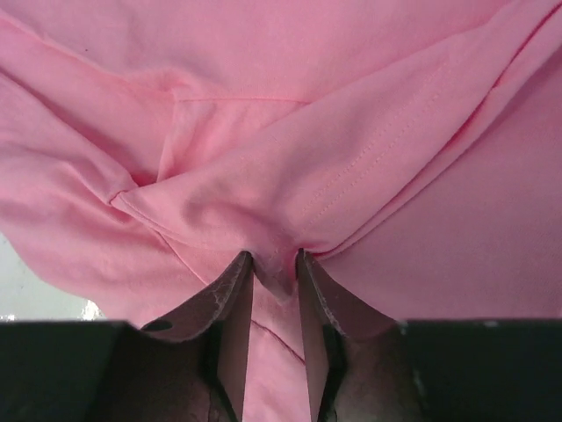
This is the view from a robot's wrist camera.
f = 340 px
Of the spot at pixel [16, 175] and the spot at pixel [345, 257], the one farther from the camera is the spot at pixel [16, 175].
Of the spot at pixel [222, 77] and the spot at pixel [47, 100], the one nearer the lens is the spot at pixel [222, 77].
The estimated depth of the spot at pixel [36, 212] from the camera is 191 mm.
Measured from the camera, the spot at pixel [73, 53] is 181 mm away.
Between the spot at pixel [16, 175] and the spot at pixel [19, 125], the distance is 31 mm.
In this image, the depth of the spot at pixel [19, 125] is roughly 196 mm.
